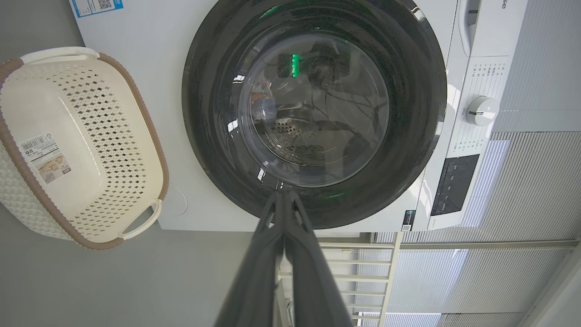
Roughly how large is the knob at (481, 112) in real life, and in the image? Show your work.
Actual span ~ 5.0 cm
Opposite edges: (478, 125), (486, 96)
Span in pixels = sqrt((486 - 478)**2 + (125 - 96)**2) = 30 px
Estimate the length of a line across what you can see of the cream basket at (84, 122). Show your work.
Actual span ~ 28.4 cm
Opposite edges: (84, 47), (84, 245)
Span in pixels = 245 - 47 = 198 px
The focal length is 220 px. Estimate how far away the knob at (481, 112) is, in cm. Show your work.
Distance from the camera = focal length * actual span / span in pixels = 220 * 5.0 / 30 = 36.7 cm
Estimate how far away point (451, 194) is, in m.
0.45
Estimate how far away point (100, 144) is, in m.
0.45
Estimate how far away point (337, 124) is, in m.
0.45
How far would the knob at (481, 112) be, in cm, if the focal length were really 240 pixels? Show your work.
Distance from the camera = focal length * actual span / span in pixels = 240 * 5.0 / 30 = 40.0 cm
